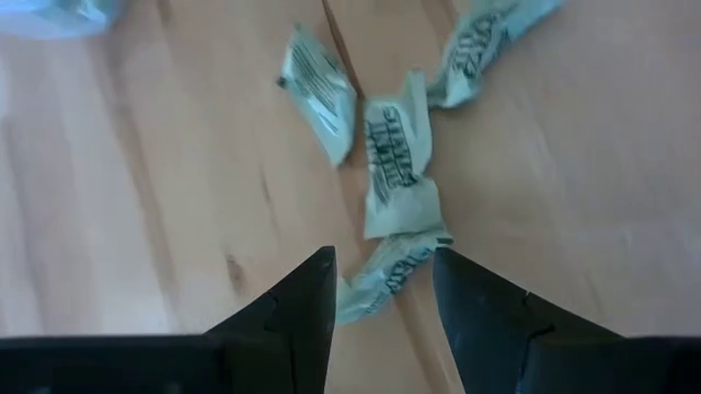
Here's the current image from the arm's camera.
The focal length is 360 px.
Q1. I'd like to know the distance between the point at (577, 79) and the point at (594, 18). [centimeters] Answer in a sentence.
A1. It comes to 2.0 centimeters.

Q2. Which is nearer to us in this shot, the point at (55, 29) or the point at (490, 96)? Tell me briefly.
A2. the point at (490, 96)

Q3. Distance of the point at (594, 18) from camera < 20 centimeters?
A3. yes

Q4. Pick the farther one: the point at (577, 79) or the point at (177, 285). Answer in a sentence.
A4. The point at (177, 285) is farther.

